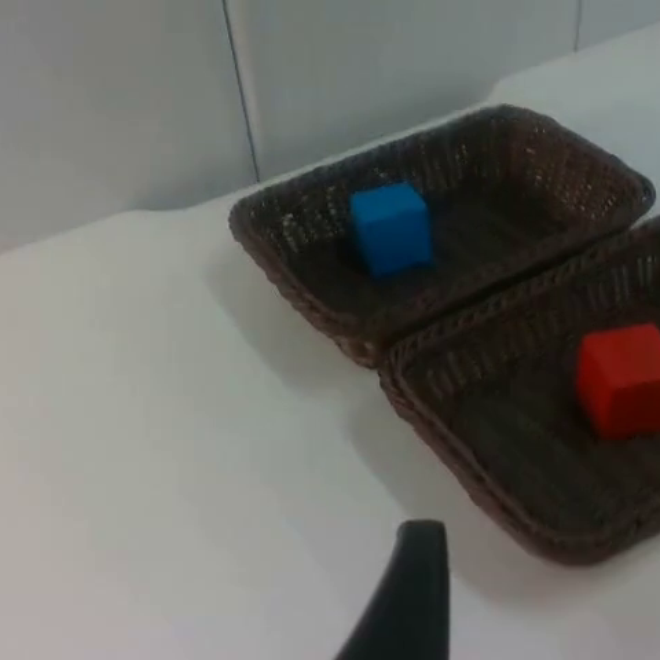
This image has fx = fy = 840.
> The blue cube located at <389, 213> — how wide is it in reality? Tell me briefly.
roughly 2.3 inches
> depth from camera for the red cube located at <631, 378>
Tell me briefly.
Approximately 20.0 inches.
